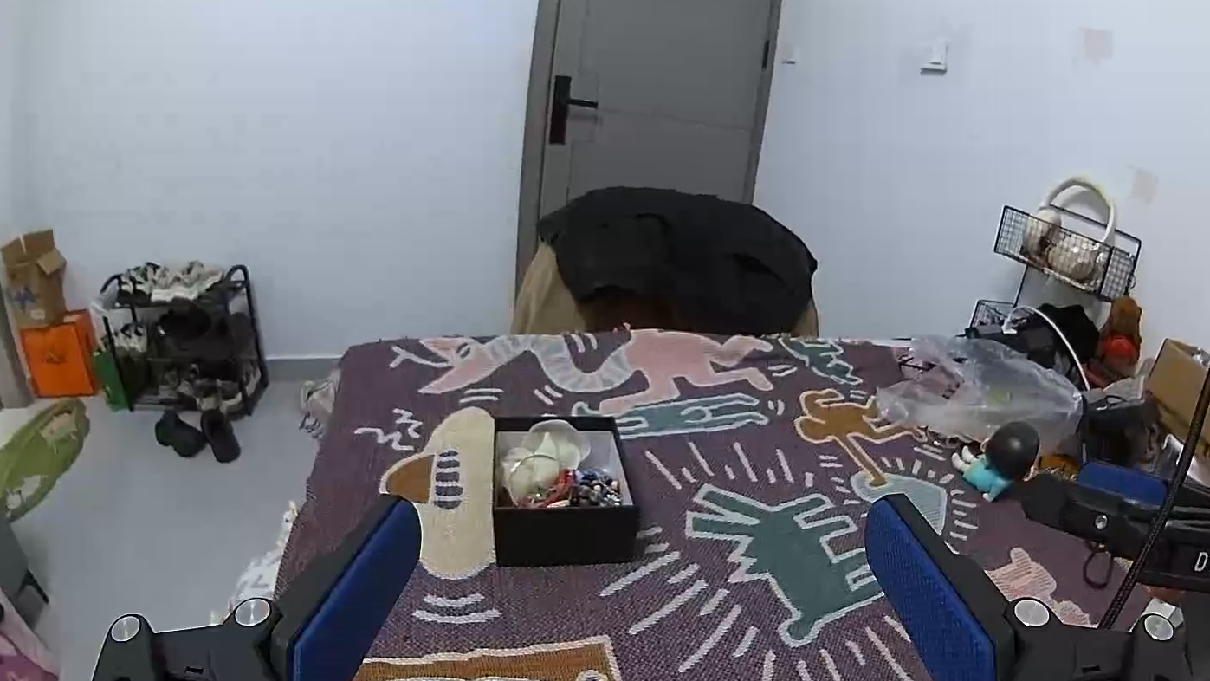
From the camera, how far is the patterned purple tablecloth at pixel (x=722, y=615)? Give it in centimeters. Maybe 34.0 centimeters.
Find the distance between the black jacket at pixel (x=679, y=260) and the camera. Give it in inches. 35.1 inches, roughly.
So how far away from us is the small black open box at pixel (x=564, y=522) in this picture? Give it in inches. Estimated at 13.7 inches.
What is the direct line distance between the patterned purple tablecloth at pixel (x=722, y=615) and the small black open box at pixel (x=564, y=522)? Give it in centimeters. About 13.1 centimeters apart.
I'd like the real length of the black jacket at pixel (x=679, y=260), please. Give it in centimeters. Estimated 48.3 centimeters.
